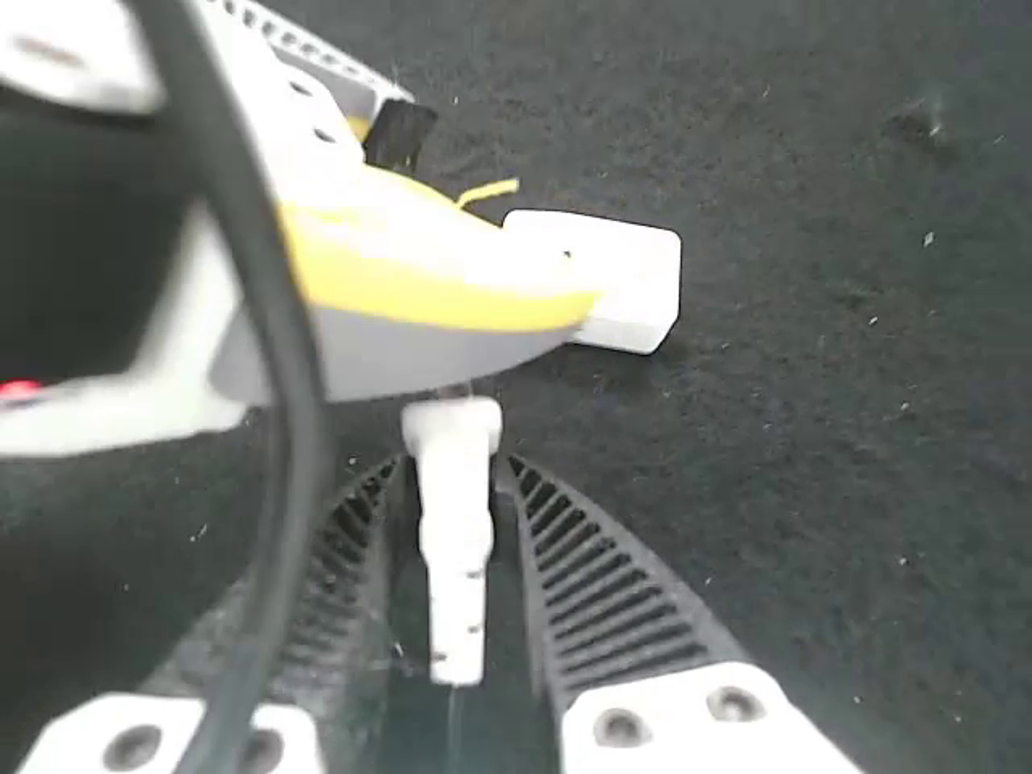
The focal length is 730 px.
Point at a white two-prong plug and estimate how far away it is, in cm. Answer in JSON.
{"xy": [452, 549], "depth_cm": 11.5}
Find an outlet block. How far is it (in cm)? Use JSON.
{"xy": [621, 284], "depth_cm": 19.3}
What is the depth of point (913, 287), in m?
0.23
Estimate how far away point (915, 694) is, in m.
0.18
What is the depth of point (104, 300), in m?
0.07
